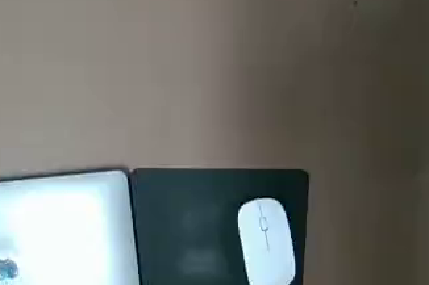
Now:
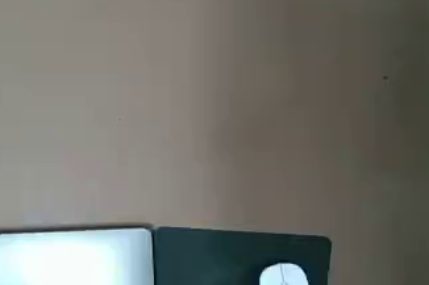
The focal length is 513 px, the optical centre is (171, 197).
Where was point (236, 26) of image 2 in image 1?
out of view
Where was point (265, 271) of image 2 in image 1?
[243, 207]
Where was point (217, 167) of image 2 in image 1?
[190, 105]
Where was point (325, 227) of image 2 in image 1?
[302, 161]
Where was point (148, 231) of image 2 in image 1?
[124, 174]
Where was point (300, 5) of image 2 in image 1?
out of view
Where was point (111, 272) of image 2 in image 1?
[90, 216]
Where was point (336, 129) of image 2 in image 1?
[307, 59]
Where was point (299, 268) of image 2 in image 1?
[277, 202]
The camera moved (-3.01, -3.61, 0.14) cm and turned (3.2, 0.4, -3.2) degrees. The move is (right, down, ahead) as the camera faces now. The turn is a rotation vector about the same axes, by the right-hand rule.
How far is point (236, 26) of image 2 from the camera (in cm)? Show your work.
Same point in image 1: out of view, so can't triangulate
Estimated depth: about 55.8 cm
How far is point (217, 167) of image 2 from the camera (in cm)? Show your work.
Same point in image 1: (190, 105)
Lens distortion: small
Corrected for the turn = (190, 105) rotated by (-3.2, -0.4, 3.2) degrees = (191, 135)
Shift in y = 135 - 167 = -32 px
Pixels from centre = 135 - 197 = -62 px
Depth = (focal length * move down - pixels from centre * move ahead) / shift = (513 * (-3.61) - (-62) * 0.14) / (-32) = (-1851.93 - (-8.68)) / (-32) = -1843.25 / (-32) = 57.6 cm
